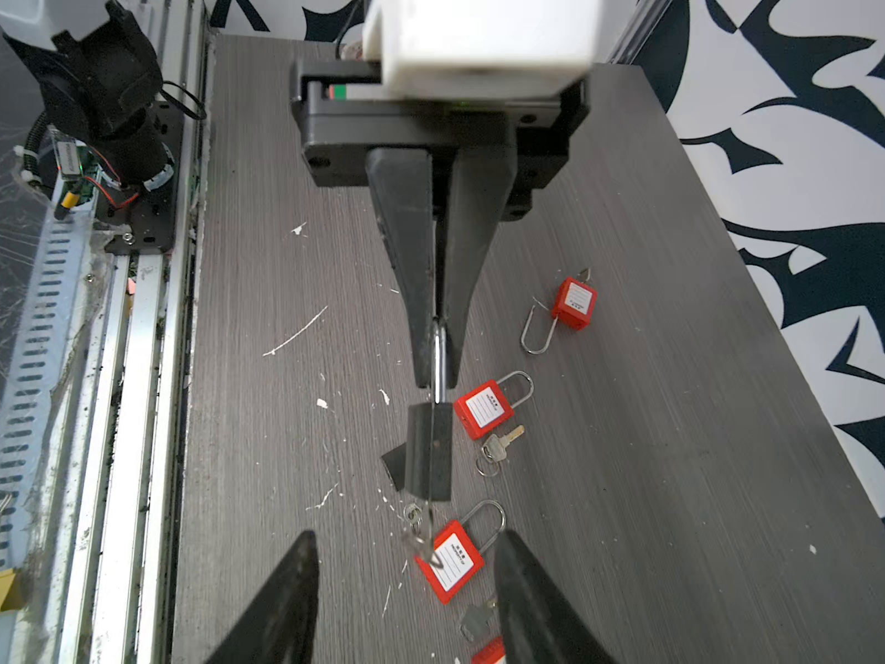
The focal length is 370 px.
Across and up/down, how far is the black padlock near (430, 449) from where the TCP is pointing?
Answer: Right by 8 millimetres, up by 0 millimetres
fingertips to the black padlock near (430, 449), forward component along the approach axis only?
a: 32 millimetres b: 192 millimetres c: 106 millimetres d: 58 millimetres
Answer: a: 32 millimetres
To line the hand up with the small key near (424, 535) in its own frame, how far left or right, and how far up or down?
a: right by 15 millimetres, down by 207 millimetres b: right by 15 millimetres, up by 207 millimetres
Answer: a: right by 15 millimetres, down by 207 millimetres
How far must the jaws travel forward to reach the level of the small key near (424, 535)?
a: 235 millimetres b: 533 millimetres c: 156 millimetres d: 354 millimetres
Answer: c: 156 millimetres
